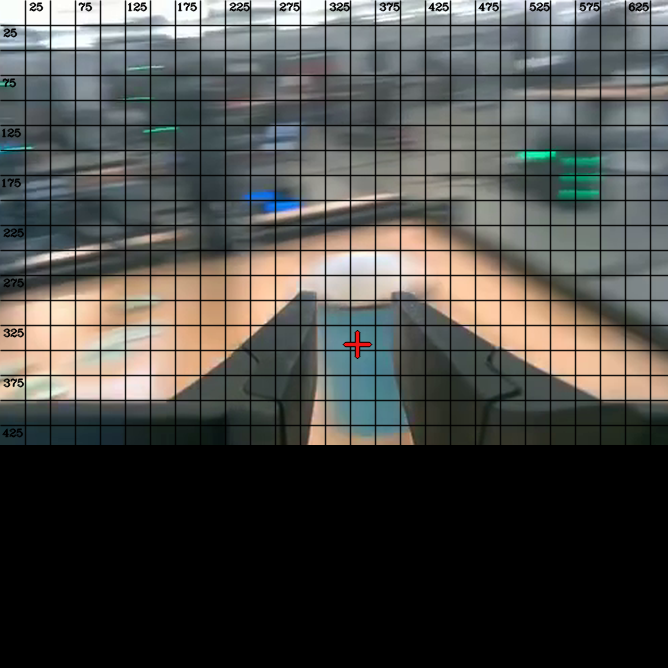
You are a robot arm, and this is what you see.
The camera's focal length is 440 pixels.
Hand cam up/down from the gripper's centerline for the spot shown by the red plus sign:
down
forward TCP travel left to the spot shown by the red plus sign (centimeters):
15.6
